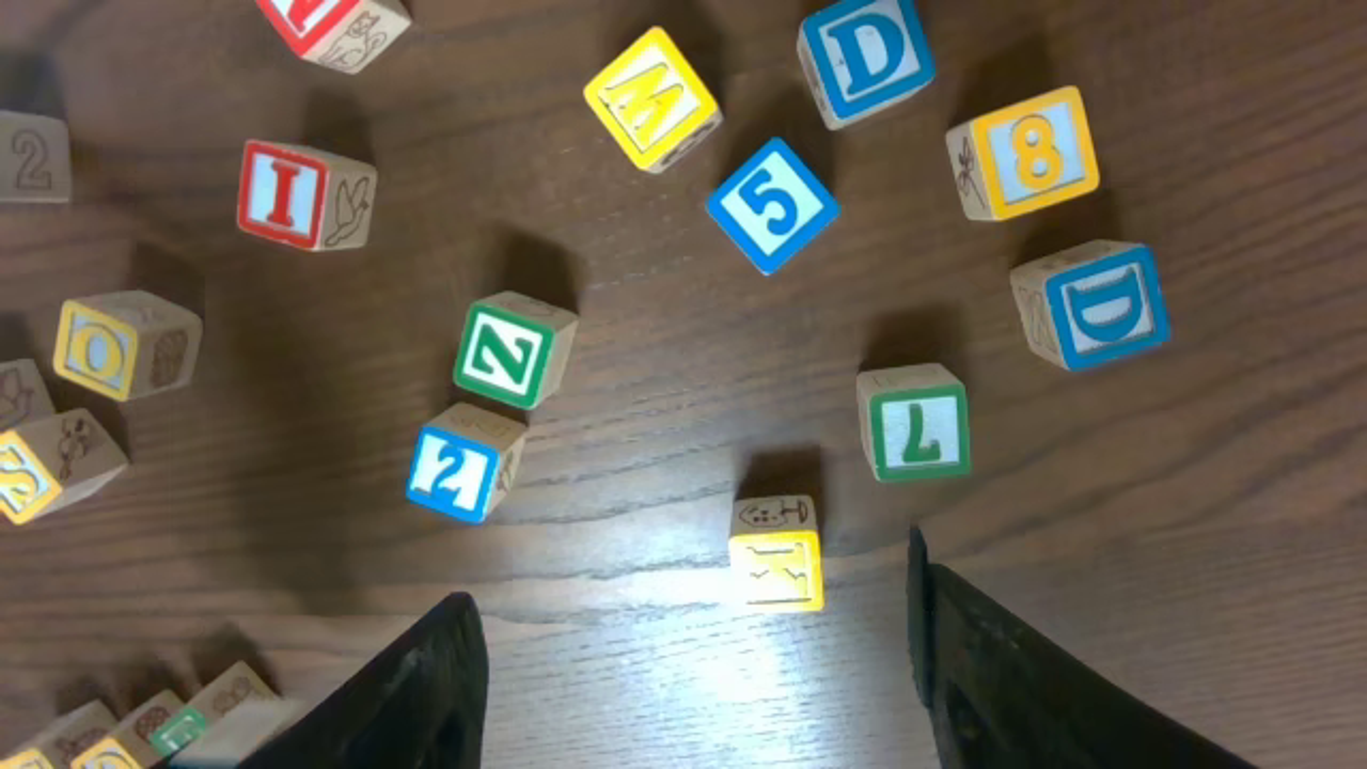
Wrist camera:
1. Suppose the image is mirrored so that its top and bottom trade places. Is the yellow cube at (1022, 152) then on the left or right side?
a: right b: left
a
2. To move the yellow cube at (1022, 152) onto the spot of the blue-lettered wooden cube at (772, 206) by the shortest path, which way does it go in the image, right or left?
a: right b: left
b
